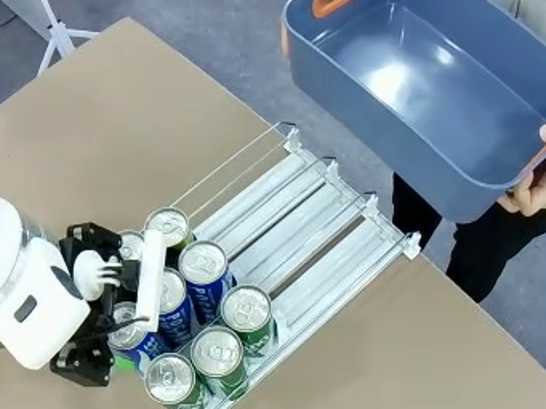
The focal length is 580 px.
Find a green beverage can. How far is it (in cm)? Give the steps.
Position in the image: (176, 387)
Edges: (160, 403), (194, 369)
Size in pixels = sqrt((194 - 160)^2 + (403 - 369)^2) = 48 px
Actual size: about 4.7 cm
Distance from the camera = focal length * actual size / size in pixels = 580 * 4.7 / 48 = 56.8 cm
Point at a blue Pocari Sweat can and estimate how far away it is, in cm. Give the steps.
Position in the image: (208, 276)
Edges: (188, 287), (230, 272)
Size in pixels = sqrt((230 - 188)^2 + (287 - 272)^2) = 45 px
Actual size: about 4.7 cm
Distance from the camera = focal length * actual size / size in pixels = 580 * 4.7 / 45 = 60.6 cm
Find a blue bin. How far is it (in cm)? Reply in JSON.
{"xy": [447, 87], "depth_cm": 58.6}
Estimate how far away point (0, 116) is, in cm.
88.6
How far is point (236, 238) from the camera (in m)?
0.761
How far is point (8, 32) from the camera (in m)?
2.149
